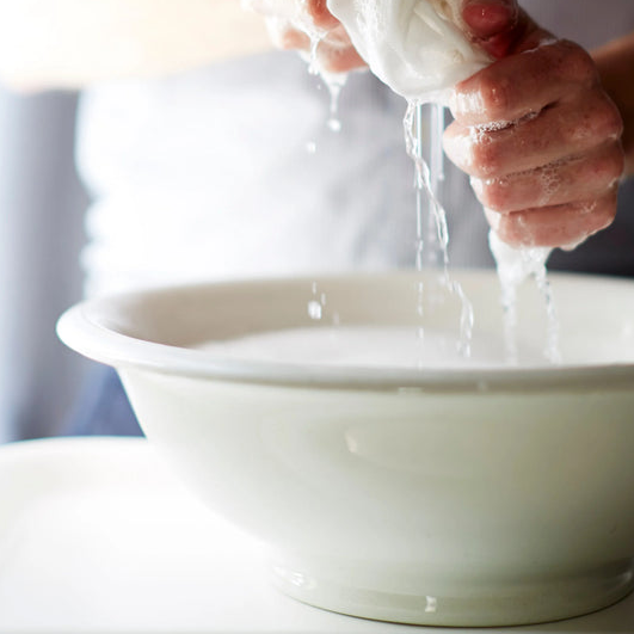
- length the bowl foot at (461, 596) please
- 6.2 in.
- Give me the range from the camera to the bowl foot at (461, 596).
- 28.3 in.
